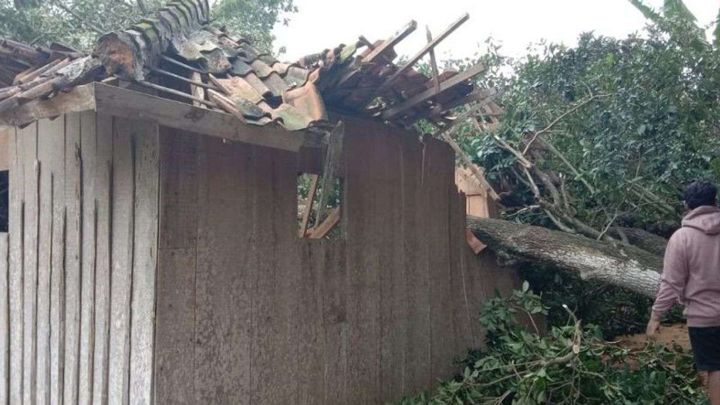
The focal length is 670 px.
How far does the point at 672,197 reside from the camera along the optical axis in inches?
257

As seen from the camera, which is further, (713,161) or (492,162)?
(492,162)

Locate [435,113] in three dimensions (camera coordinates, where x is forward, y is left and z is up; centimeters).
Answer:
(567, -64, 76)

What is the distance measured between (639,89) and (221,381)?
417 cm

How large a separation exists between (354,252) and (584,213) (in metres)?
3.47

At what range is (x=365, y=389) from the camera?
548 cm

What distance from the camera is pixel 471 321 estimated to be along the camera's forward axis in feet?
22.0

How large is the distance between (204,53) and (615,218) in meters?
4.48

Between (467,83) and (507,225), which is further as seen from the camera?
(507,225)

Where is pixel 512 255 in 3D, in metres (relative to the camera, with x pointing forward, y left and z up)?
(6.75, -1.53, -0.54)

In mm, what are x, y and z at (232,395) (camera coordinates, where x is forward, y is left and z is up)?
(4426, 843, -1277)

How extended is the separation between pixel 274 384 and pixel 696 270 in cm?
296

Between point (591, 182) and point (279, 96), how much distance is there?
3.80 metres

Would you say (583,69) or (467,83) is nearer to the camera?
(467,83)

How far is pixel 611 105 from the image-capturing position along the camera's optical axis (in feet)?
19.7

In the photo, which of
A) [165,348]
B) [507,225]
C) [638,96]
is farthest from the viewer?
[507,225]

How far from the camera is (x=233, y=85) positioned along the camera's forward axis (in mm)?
4320

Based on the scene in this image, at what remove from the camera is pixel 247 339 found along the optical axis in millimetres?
4531

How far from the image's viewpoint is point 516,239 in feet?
22.0

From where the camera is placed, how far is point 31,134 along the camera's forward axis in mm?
5020

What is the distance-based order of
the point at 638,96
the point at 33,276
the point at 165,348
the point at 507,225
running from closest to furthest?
1. the point at 165,348
2. the point at 33,276
3. the point at 638,96
4. the point at 507,225

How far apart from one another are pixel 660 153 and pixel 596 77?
106 cm

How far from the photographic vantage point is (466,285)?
22.0 feet
